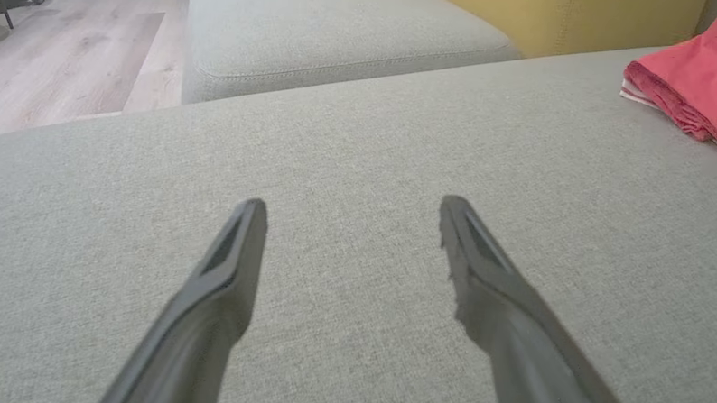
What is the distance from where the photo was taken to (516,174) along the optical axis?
1.039ft

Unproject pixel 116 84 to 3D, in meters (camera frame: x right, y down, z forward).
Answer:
(-0.808, -0.391, 1.424)

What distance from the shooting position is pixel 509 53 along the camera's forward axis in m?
0.736

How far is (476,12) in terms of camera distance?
900mm

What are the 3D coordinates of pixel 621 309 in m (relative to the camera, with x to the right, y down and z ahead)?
(0.137, 0.056, 0.233)

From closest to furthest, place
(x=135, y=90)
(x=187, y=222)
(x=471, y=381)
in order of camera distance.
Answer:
(x=471, y=381) < (x=187, y=222) < (x=135, y=90)

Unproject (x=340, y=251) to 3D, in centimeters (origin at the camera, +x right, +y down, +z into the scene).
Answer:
(-1.0, 2.9, 25.9)

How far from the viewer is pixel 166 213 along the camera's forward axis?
288 mm

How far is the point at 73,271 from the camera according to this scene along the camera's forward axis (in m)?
0.250

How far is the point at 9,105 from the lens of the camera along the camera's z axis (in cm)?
129.3

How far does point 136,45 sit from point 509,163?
1.864 metres

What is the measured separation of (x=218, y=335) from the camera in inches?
3.06

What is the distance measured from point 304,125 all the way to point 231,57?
32.4 centimetres

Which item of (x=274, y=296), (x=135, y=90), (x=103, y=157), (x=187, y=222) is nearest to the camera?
(x=274, y=296)

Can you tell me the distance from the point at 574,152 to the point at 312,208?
0.676 feet

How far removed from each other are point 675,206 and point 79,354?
1.182 ft

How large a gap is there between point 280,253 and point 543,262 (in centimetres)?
15.0

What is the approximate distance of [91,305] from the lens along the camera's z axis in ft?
0.760

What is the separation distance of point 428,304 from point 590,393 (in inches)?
6.85

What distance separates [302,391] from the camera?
200 mm

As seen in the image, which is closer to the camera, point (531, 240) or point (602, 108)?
point (531, 240)

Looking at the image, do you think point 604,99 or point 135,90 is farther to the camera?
point 135,90

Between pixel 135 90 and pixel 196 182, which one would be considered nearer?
pixel 196 182
